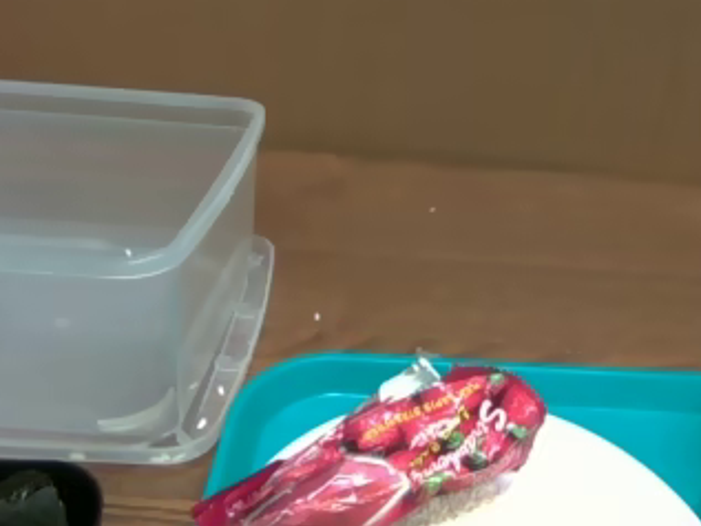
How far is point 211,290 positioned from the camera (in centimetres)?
33.3

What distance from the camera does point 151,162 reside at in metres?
0.433

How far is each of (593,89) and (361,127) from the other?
19.4cm

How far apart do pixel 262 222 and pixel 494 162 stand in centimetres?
21.8

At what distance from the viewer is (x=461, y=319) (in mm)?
416

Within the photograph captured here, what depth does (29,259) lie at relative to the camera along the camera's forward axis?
26.8cm

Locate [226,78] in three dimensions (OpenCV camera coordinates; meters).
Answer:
(-0.101, -0.152, 0.602)

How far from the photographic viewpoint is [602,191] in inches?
22.66

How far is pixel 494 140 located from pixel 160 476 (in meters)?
0.403

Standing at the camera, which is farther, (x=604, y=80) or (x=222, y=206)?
(x=604, y=80)

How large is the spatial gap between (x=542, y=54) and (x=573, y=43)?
0.083ft

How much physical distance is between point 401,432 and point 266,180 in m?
0.330

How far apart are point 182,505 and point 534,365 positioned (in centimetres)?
17.7

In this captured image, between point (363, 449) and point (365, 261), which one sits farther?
point (365, 261)

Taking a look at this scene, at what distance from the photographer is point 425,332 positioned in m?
0.405

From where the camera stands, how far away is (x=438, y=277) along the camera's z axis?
0.455 meters

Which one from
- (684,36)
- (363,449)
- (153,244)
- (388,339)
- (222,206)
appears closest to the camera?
(363,449)

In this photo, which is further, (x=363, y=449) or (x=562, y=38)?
(x=562, y=38)

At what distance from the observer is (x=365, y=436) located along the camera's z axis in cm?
27.7

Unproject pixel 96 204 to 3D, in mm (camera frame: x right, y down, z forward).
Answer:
(-155, -36, 455)

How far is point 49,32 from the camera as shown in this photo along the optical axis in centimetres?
60.0

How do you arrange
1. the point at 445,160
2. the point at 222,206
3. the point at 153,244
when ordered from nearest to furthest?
1. the point at 222,206
2. the point at 153,244
3. the point at 445,160

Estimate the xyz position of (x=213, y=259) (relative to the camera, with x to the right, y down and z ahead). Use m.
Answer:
(-0.060, -0.001, 0.323)
